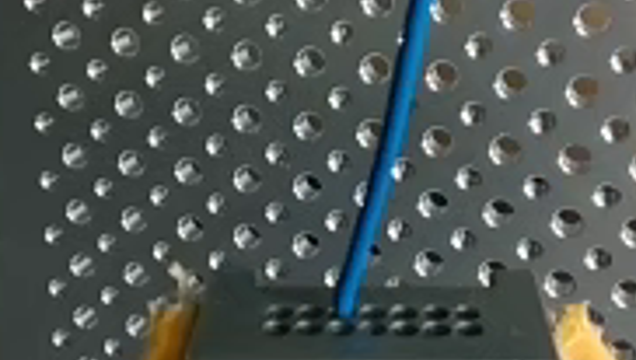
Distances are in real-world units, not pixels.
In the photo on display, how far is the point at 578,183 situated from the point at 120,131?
145 mm

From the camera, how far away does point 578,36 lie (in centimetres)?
28.7

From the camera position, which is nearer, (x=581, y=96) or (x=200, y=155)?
(x=581, y=96)

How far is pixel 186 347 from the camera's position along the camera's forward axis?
0.418 ft

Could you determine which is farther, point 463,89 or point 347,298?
point 463,89

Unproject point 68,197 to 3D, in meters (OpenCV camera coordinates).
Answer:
(-0.083, 0.006, 0.355)

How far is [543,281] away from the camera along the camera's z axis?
315 mm

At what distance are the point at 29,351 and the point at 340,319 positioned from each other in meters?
0.284

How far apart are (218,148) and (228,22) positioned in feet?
0.137

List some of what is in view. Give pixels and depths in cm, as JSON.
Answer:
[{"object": "connector", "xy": [372, 340], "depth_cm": 11.9}]

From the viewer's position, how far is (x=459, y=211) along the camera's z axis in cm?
31.5

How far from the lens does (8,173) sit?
1.177 ft

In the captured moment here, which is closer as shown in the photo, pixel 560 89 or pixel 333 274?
pixel 560 89

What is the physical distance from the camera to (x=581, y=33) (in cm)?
28.7

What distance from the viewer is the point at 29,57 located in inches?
13.42

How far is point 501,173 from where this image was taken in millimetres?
307

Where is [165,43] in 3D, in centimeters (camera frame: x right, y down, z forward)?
(-4.6, -4.2, 32.5)
